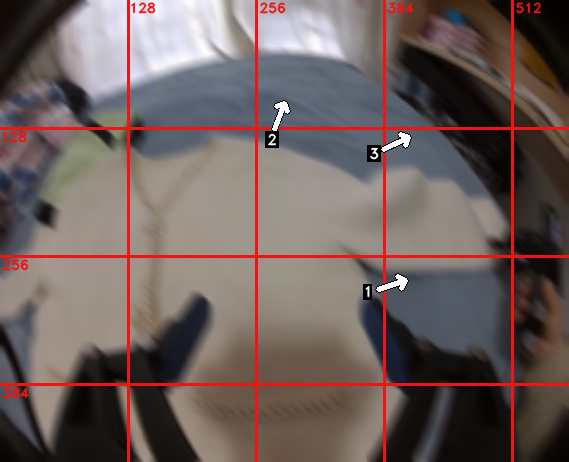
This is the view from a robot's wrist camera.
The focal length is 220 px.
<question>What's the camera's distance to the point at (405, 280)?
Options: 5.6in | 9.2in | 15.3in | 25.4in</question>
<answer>9.2in</answer>
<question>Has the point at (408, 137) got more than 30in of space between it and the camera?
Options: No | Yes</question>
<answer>No</answer>
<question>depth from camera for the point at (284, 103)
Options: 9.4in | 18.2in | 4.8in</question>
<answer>18.2in</answer>
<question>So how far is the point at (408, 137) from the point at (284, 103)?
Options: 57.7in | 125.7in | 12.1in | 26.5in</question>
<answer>12.1in</answer>
